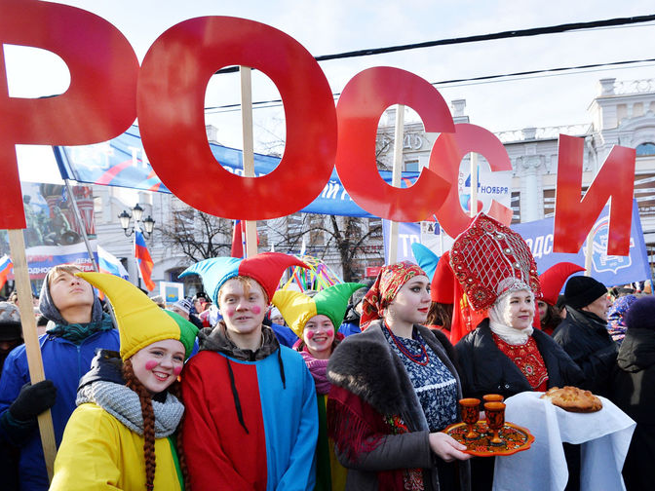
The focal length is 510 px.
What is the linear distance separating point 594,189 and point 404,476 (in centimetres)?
379

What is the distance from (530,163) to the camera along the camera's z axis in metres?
24.4

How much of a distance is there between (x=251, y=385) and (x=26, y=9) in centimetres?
200

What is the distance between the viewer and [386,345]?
2291mm

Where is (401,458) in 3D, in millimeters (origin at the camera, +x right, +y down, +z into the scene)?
(312, 898, 2126)

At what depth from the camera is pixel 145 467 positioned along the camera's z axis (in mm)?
2035

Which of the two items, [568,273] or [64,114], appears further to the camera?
[568,273]

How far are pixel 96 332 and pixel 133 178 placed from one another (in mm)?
2792

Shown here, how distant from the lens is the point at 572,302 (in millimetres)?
3882

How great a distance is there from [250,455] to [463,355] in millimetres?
1261

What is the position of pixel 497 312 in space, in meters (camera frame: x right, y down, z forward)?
(0.95, 0.37, 2.79)

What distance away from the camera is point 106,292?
214 centimetres

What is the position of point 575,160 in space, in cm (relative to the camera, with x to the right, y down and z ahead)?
(240, -82, 478)

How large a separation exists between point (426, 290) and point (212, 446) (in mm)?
1228

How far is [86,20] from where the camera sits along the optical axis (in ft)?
8.38

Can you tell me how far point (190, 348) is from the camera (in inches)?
91.2

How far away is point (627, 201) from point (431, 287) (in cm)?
271

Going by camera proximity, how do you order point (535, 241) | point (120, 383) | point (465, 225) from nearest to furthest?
1. point (120, 383)
2. point (465, 225)
3. point (535, 241)

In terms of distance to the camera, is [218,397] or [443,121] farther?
[443,121]

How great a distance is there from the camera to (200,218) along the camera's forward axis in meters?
23.9

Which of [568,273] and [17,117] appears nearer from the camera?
[17,117]

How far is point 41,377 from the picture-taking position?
7.91 feet

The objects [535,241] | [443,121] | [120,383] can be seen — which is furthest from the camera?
[535,241]
